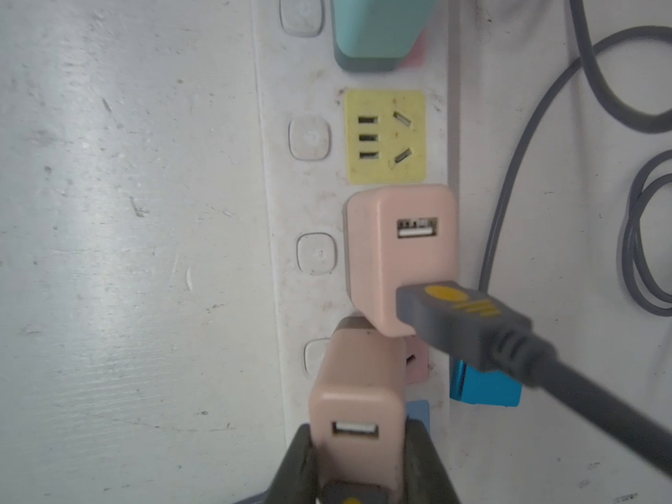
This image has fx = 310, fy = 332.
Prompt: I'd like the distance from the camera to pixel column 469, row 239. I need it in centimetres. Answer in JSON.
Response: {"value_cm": 18.2}

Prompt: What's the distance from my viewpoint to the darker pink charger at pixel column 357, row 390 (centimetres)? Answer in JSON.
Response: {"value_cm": 7.6}

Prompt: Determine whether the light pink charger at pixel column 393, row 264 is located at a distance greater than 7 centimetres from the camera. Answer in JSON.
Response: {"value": true}

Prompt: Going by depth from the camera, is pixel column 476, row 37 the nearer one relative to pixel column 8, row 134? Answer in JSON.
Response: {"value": false}

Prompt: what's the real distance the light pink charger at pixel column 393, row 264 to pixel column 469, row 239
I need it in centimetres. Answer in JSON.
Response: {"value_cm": 10.8}

